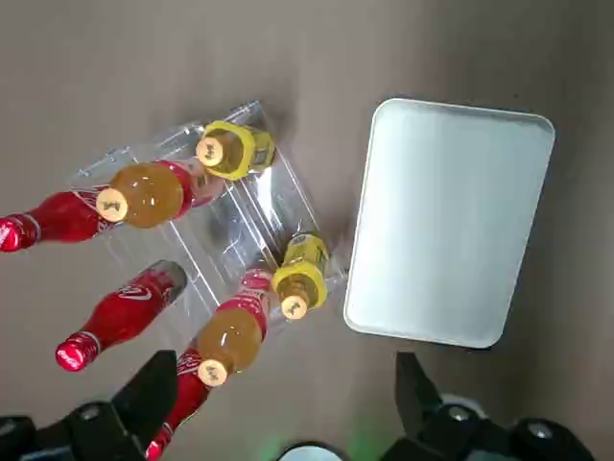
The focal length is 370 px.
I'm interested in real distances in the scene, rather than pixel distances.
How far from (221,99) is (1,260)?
0.505 metres

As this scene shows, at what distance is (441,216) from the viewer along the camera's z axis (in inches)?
22.98

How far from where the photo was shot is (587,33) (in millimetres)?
510

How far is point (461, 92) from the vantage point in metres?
0.541

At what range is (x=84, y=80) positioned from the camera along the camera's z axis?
1.905 feet

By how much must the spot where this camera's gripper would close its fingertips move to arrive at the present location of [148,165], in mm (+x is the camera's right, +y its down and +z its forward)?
(-151, -120, 211)

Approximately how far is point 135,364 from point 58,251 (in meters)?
0.251

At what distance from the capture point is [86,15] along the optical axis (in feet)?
1.831

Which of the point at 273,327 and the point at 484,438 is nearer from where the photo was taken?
the point at 484,438

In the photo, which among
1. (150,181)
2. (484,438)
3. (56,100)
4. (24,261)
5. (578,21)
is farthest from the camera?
(24,261)

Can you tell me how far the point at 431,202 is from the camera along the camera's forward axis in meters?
0.580

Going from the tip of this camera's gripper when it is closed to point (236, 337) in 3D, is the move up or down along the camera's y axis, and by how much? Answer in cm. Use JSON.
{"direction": "down", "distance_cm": 5.5}

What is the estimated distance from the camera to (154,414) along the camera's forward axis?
0.396 ft

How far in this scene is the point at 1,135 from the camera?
61.3cm

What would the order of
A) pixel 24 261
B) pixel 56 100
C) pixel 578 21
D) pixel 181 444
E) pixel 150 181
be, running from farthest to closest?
pixel 181 444, pixel 24 261, pixel 56 100, pixel 578 21, pixel 150 181

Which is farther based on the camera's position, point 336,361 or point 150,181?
point 336,361

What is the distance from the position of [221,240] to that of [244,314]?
23.7cm

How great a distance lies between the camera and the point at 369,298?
62.5 centimetres

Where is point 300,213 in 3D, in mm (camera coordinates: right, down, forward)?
(-13, -36, 604)

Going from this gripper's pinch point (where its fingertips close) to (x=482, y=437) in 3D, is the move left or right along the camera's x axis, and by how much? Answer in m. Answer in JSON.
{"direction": "right", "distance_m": 0.050}

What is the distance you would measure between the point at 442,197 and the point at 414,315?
0.202 meters

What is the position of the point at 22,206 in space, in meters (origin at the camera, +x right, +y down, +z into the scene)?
(-0.497, -0.052, 0.641)

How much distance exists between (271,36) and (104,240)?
0.439 metres

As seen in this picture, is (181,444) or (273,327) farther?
(181,444)

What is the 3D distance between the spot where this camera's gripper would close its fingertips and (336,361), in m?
0.538

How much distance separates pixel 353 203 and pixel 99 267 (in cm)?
46.2

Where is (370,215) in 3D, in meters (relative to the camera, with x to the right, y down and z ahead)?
(0.099, -0.032, 0.593)
